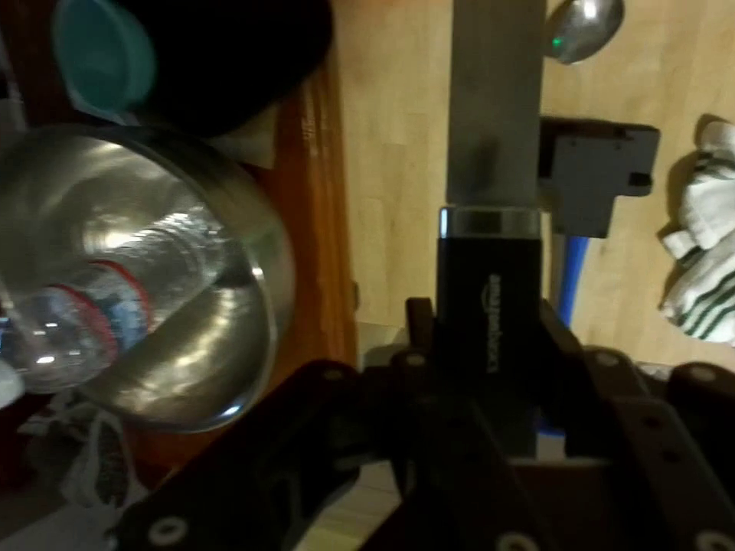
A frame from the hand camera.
**Question:** From the camera, how far is the handle at pixel (488, 282)?
[1] 14.7 centimeters [2] 42.7 centimeters [3] 25.0 centimeters
**Answer:** 1

**Question:** Which is farther out, the spot at pixel (334, 186) or the spot at pixel (537, 246)?
[1] the spot at pixel (537, 246) [2] the spot at pixel (334, 186)
**Answer:** 2

**Question:** How much extra distance from the camera does the spot at pixel (589, 235) have compared with the spot at pixel (126, 177)?
[1] 9.2 centimeters [2] 5.6 centimeters
**Answer:** 1

**Question:** What depth does the camera see the spot at pixel (677, 50) at?
[1] 43.3 centimeters [2] 90.4 centimeters
**Answer:** 1

